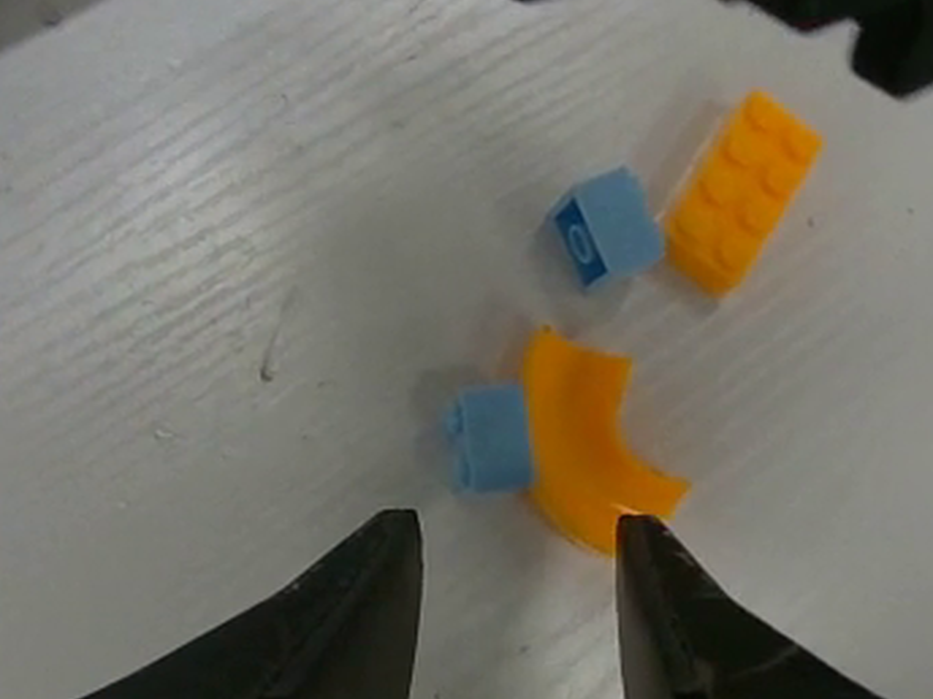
Trimming one side off the image so that the orange brick near (749, 174) stays in, which side goes, the left or right? left
Would a left-to-right scan of this photo reach the curved orange lego near (595, 480) before the orange brick near (749, 174)? yes
